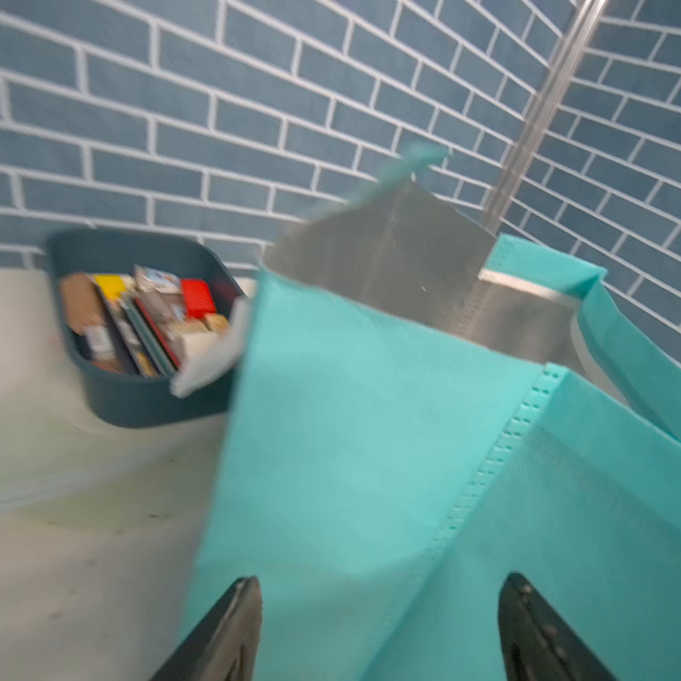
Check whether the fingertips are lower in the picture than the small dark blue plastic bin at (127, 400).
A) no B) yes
B
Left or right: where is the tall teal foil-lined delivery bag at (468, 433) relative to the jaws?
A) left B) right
B
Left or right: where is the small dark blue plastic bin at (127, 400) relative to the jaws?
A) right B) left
B
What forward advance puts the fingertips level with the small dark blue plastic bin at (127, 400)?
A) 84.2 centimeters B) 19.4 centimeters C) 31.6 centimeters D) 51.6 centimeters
B
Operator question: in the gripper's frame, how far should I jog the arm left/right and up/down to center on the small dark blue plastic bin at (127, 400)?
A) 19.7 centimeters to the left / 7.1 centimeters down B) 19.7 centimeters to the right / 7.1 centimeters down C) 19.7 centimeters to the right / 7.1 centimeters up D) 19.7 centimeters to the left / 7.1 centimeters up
A
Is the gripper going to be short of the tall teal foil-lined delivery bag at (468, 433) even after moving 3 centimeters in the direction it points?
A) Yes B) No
A
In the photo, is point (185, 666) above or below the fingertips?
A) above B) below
B
